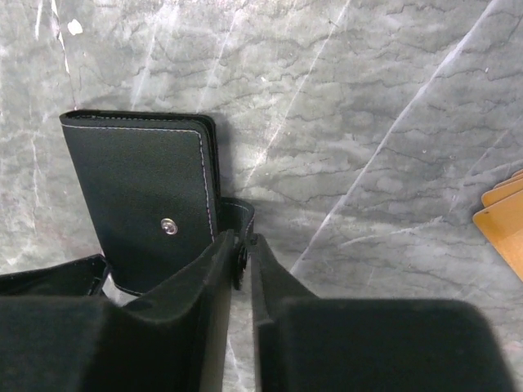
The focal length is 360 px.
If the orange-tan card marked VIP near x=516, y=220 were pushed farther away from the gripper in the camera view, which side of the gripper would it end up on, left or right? Right
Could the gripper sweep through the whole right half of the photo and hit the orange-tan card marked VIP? Yes
